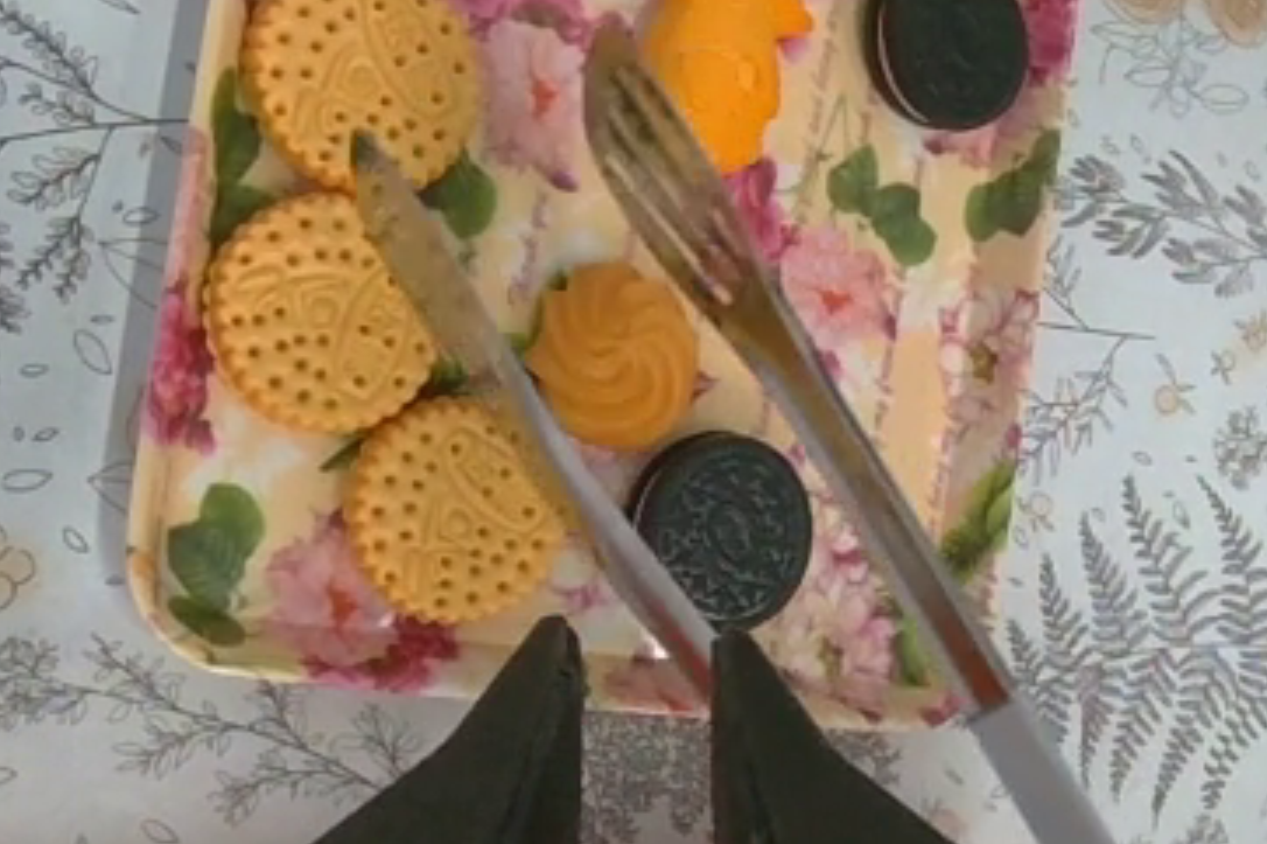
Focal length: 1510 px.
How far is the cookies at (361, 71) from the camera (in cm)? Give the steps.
Real size ~ 4.8 cm
Opposite edges: (248, 80), (478, 62)
Size in the image = sqrt((478 - 248)**2 + (80 - 62)**2) = 231 px
Depth = focal length * real size / size in the image = 1510 * 4.8 / 231 = 31.4 cm
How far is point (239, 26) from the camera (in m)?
0.299
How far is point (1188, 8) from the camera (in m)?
0.435
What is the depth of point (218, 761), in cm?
30.8
